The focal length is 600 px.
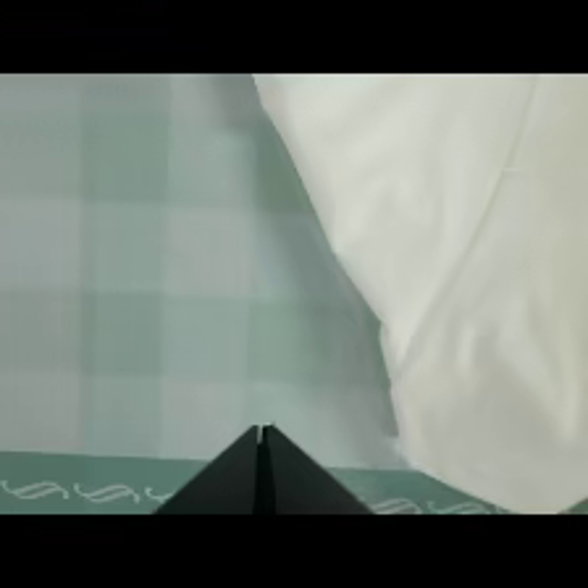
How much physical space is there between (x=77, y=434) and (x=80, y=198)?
11.9cm

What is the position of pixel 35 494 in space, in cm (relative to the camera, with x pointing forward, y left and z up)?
(31.1, 11.4, -8.7)

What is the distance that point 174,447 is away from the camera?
0.31 m

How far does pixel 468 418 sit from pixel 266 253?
0.13 meters

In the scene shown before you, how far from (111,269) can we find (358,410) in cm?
14.4

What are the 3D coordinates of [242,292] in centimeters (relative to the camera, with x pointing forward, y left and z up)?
(30.0, 0.6, 1.7)

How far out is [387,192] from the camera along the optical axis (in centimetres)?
28.6

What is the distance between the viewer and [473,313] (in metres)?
0.30

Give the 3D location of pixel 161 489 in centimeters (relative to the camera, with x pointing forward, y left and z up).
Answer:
(31.3, 4.9, -8.5)

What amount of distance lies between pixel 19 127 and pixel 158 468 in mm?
179

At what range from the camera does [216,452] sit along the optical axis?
1.023 feet

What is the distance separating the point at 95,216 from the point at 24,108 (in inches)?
2.22

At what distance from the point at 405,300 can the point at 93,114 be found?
172 millimetres

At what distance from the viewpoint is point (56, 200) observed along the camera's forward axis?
0.948ft

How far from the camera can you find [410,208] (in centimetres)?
28.8

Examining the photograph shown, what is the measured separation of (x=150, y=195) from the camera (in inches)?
11.42

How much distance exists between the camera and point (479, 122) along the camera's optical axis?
28.4 centimetres

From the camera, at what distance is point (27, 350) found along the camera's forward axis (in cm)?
30.1
